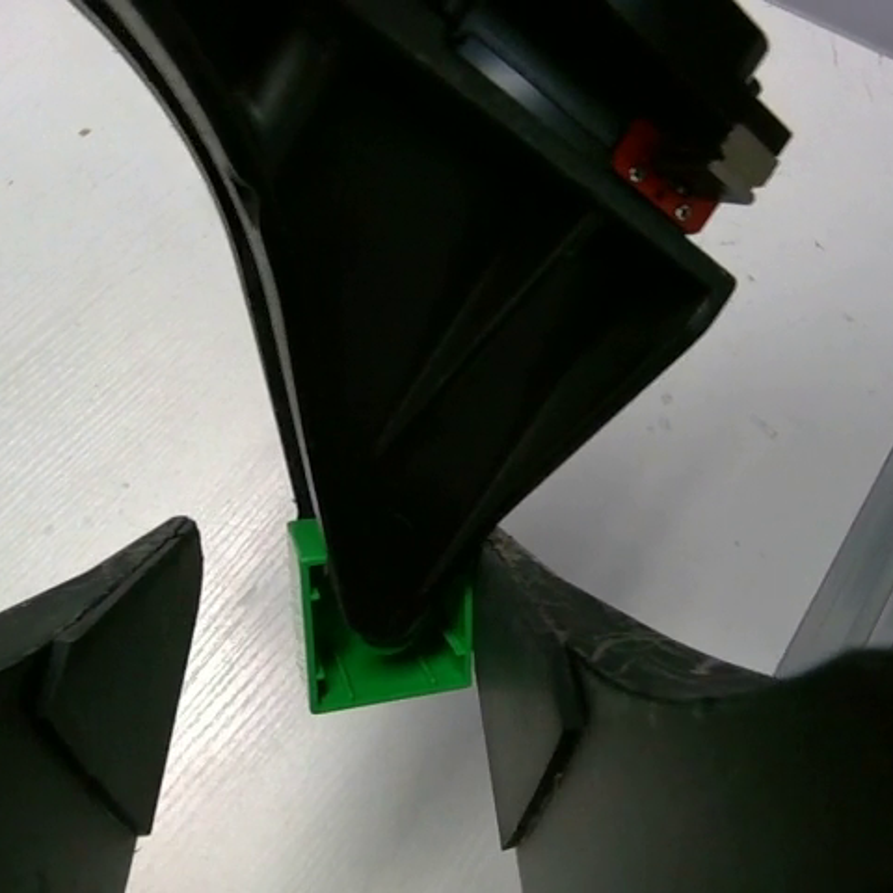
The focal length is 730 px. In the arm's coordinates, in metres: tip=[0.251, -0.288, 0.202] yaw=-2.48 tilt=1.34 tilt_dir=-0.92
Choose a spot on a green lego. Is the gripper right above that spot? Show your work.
Green lego: at (352, 674)
Where the gripper would land: (330, 535)
Gap right in the image ≈ 0.006 m
Gap up in the image ≈ -0.025 m
Image right, in the arm's axes = (cos(yaw), sin(yaw)) = (cos(-2.48), sin(-2.48)) = (-0.789, -0.614)
Image up, in the arm's axes = (-sin(yaw), cos(yaw)) = (0.614, -0.789)
Move = gap right × image right + gap up × image up = 0.006 × (-0.789, -0.614) + (-0.025) × (0.614, -0.789) = (-0.020, 0.016) m
Goal = tip + move = (0.251, -0.288) + (-0.020, 0.016) = (0.231, -0.272) m
Length of the move = √((-0.020)² + 0.016²) = 0.026 m
Lined up (within 0.02 m)? 0.026 ≥ 0.02, so no
